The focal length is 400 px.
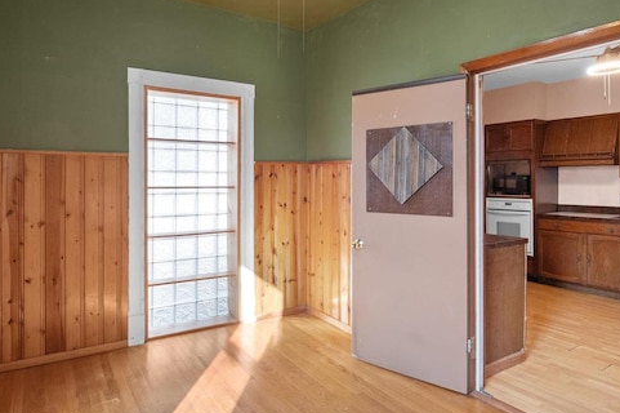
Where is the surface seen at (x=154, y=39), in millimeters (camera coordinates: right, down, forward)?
(-1338, -1431, 3305)

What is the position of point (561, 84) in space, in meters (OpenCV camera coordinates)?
(3.51, -1.72, 5.93)

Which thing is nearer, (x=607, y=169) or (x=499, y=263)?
(x=499, y=263)

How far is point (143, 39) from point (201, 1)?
2.10 feet

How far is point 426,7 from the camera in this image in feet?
10.0

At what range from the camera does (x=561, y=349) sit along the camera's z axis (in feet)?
11.7

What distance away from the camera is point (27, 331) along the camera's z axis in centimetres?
287

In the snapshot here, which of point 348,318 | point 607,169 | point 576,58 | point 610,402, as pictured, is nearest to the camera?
point 610,402

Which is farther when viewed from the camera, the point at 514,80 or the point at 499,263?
the point at 514,80

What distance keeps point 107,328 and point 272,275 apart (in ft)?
5.20

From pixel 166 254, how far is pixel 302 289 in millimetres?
1475

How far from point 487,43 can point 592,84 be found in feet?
13.1

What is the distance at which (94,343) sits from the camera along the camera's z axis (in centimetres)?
315

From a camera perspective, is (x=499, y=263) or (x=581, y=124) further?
(x=581, y=124)

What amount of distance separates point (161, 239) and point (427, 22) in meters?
2.84

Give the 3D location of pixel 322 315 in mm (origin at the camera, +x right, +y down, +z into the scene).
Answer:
(116, 1085, 4133)

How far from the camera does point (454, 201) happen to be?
2.74 metres

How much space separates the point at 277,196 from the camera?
4099mm

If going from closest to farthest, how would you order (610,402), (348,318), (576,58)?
(610,402)
(348,318)
(576,58)

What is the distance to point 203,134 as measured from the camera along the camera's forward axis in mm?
3777

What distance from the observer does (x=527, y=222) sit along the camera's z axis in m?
5.81

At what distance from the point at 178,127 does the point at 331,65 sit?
1.60 metres

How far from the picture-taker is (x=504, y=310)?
3.19 m
